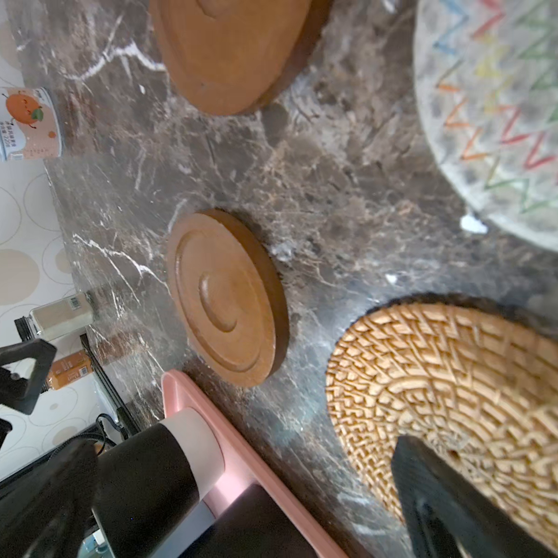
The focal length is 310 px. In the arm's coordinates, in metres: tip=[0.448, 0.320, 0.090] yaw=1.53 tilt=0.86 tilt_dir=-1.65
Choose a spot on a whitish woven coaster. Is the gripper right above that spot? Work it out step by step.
Whitish woven coaster: pixel (436, 373)
Going straight down, the gripper lands at: (358, 358)
Error right in the image ≈ 0.028 m
Error up in the image ≈ 0.010 m (measured in the arm's xy plane; from this camera angle, the point appears below the landing spot)
Image right, in the arm's axes = (cos(yaw), sin(yaw)) = (cos(1.53), sin(1.53)) = (0.041, 0.999)
Image up, in the arm's axes = (-sin(yaw), cos(yaw)) = (-0.999, 0.041)
Move = error right · image right + error up · image up = 0.028 · (0.041, 0.999) + 0.010 · (-0.999, 0.041) = (-0.009, 0.028) m
Target = tip + move = (0.448, 0.320) + (-0.009, 0.028) = (0.439, 0.348) m
Length of the move = √((-0.009)² + 0.028²) = 0.029 m
Lined up (within 0.02 m)? 0.029 ≥ 0.02, so no
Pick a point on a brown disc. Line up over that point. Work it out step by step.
Brown disc: pixel (225, 287)
Going straight down, the gripper lands at: (358, 358)
Error right in the image ≈ -0.088 m
Error up in the image ≈ -0.001 m
Image right, in the arm's axes = (cos(yaw), sin(yaw)) = (cos(1.53), sin(1.53)) = (0.041, 0.999)
Image up, in the arm's axes = (-sin(yaw), cos(yaw)) = (-0.999, 0.041)
Move = error right · image right + error up · image up = -0.088 · (0.041, 0.999) + (-0.001) · (-0.999, 0.041) = (-0.003, -0.088) m
Target = tip + move = (0.448, 0.320) + (-0.003, -0.088) = (0.445, 0.232) m
Length of the move = √((-0.003)² + (-0.088)²) = 0.088 m
Lined up before the move (within 0.02 m)? 0.088 ≥ 0.02, so no
